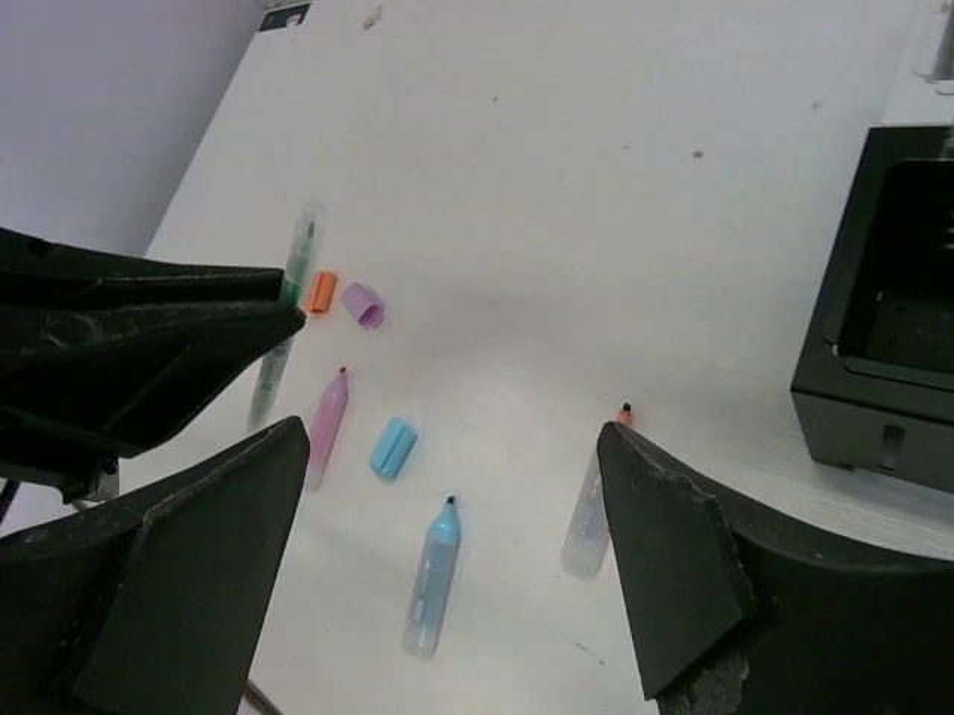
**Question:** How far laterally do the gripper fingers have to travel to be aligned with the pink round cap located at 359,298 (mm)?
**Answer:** 98 mm left

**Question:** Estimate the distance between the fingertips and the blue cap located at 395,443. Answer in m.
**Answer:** 0.296 m

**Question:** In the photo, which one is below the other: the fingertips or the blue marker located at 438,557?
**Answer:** the blue marker located at 438,557

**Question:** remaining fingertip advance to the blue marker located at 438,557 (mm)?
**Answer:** 66 mm

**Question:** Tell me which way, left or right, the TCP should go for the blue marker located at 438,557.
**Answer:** left

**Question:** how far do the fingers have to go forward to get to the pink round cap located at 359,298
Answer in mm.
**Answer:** 286 mm

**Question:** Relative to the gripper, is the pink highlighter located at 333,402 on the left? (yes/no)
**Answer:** yes

